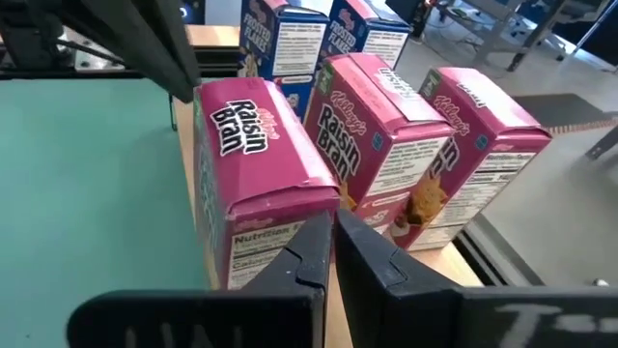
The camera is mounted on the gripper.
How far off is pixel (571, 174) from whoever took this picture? 80.1 in.
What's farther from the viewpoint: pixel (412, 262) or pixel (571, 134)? Pixel (571, 134).
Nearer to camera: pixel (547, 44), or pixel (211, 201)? Pixel (211, 201).
